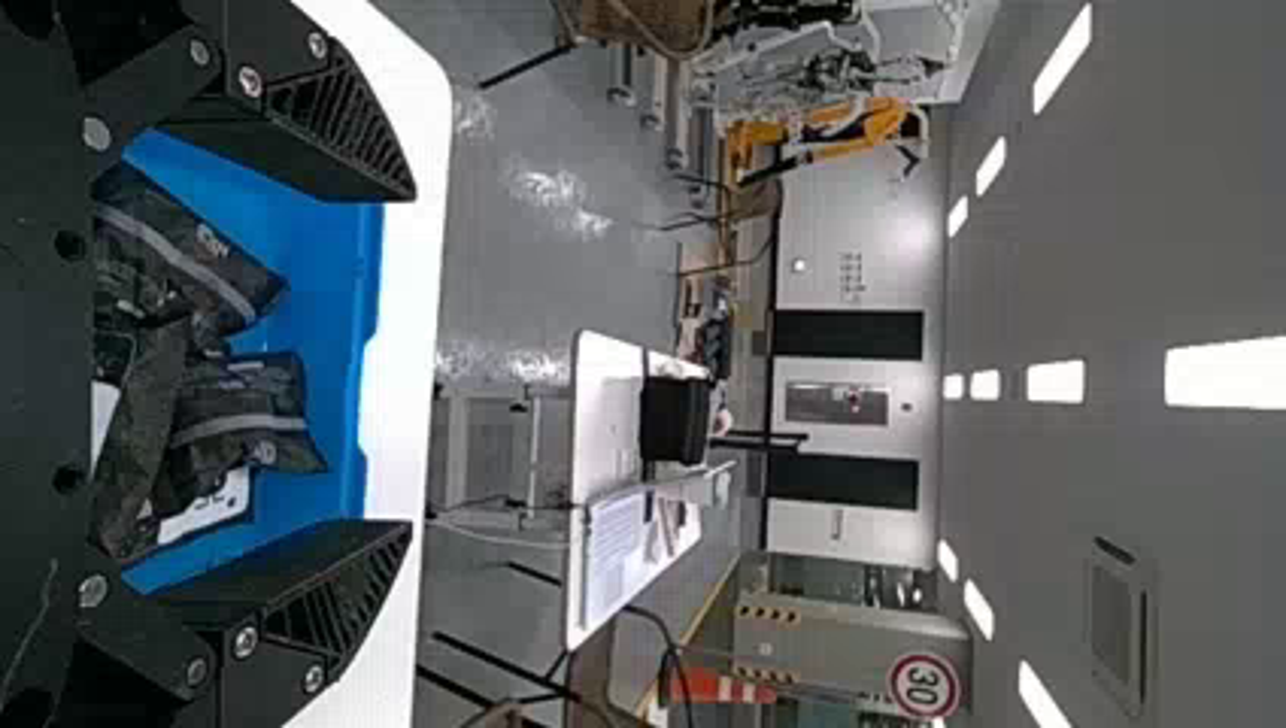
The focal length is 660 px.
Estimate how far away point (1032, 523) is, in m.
5.245
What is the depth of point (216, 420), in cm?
40.5
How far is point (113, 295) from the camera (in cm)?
35.3
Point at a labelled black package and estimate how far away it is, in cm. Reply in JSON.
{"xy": [171, 265], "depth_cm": 38.4}
